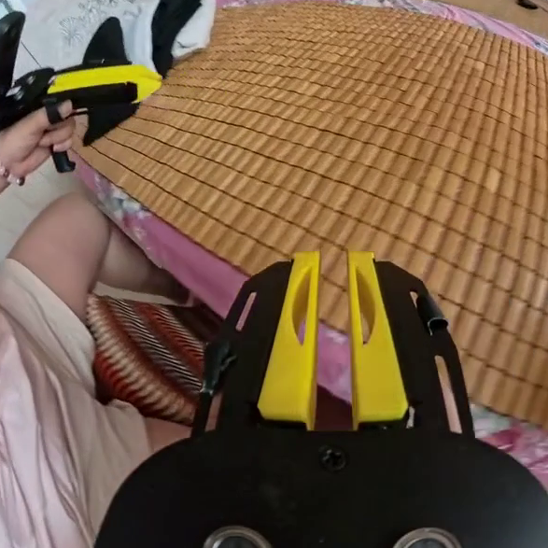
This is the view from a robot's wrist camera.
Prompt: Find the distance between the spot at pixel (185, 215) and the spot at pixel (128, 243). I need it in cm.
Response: About 33.0 centimeters

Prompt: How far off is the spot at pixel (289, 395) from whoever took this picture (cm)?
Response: About 6.5 centimeters

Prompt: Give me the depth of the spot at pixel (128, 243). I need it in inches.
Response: About 23.6 inches

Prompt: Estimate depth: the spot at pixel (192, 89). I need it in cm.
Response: About 50.1 centimeters

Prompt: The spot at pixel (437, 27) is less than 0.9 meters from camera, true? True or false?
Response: True

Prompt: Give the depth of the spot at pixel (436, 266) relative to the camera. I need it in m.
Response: About 0.240 meters

